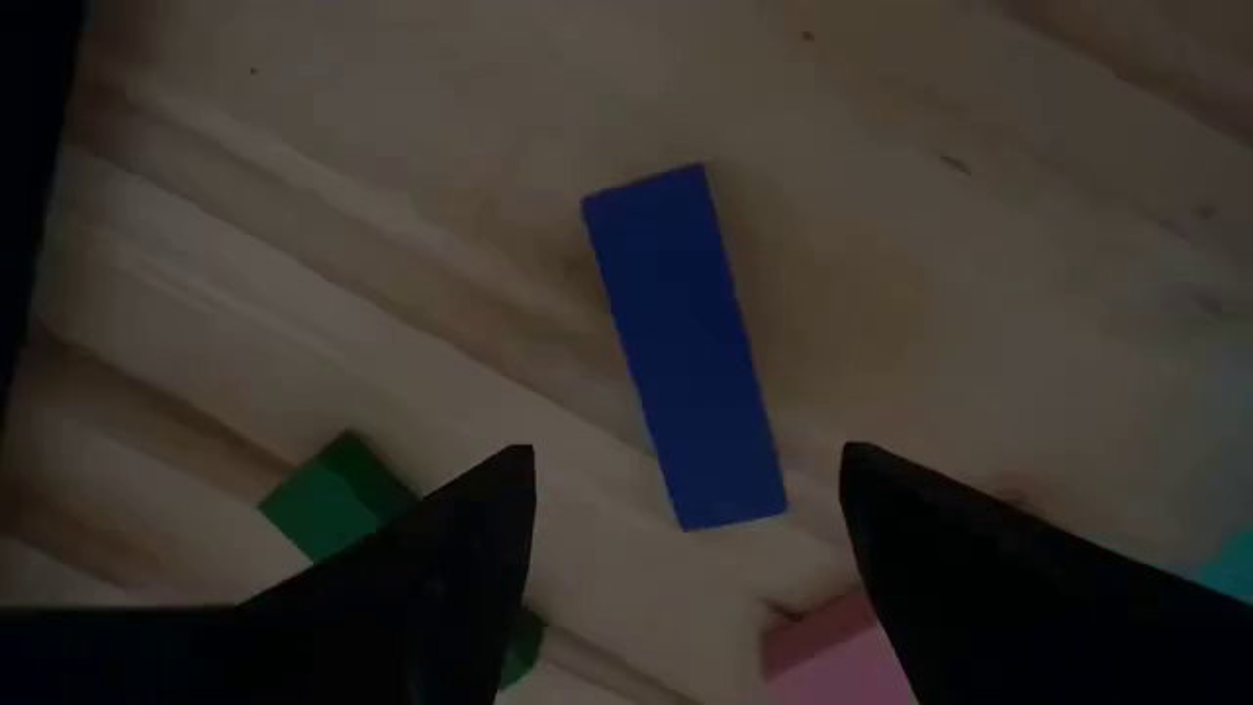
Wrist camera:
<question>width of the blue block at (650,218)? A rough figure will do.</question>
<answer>2 centimetres</answer>
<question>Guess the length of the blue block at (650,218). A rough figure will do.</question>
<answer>Maybe 7 centimetres.</answer>
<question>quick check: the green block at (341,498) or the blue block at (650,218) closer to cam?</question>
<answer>The blue block is in front.</answer>
